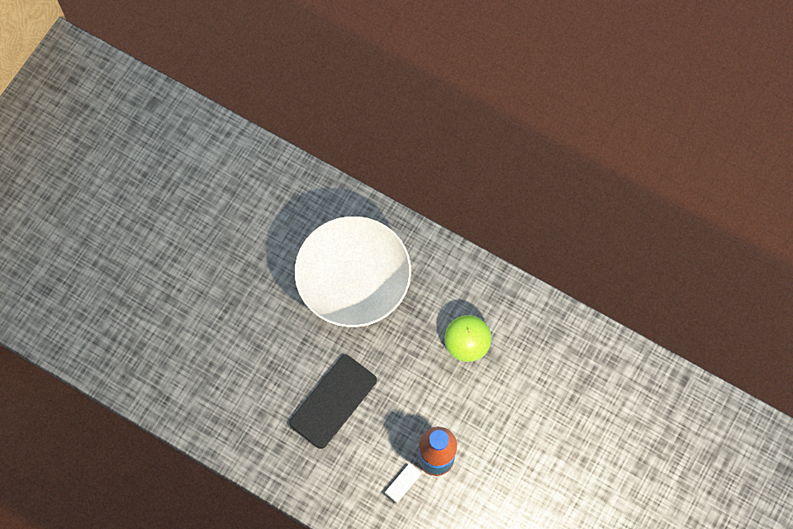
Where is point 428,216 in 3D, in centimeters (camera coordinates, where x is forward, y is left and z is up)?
(320.1, -7.3, 11.1)

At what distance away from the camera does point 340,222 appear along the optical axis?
238.7cm

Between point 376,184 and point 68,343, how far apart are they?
3.422 feet

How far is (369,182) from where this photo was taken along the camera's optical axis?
10.590 feet

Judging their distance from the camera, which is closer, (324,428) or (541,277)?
(324,428)

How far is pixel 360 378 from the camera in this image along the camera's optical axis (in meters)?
2.347

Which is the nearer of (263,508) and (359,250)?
(359,250)

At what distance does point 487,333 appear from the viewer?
232.1 centimetres

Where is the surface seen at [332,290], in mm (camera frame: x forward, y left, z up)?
(2401, 110, -45)

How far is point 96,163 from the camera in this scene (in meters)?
2.481

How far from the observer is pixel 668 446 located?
2319 mm

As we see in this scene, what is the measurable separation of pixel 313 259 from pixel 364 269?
0.298 ft

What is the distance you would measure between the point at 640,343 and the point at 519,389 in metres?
0.224

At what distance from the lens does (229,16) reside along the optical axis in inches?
132.46

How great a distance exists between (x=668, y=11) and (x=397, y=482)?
1.595 metres

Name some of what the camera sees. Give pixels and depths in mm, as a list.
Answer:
- bottle [437,450]: 2181 mm
- bowl [353,271]: 2412 mm

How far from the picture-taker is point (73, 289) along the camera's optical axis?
2.406 m
